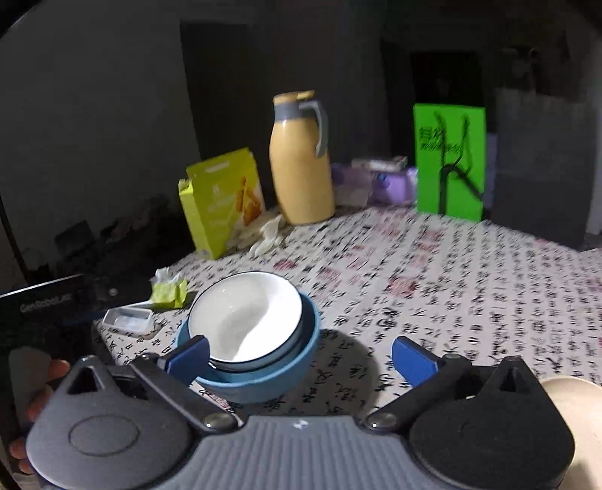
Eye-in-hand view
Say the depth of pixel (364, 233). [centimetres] Somewhere near 60.1cm.
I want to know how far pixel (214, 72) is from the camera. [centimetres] I'd say 243.5cm.
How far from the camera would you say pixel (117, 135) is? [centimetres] Its depth is about 188.8cm.
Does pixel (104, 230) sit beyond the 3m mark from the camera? No
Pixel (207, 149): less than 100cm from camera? No
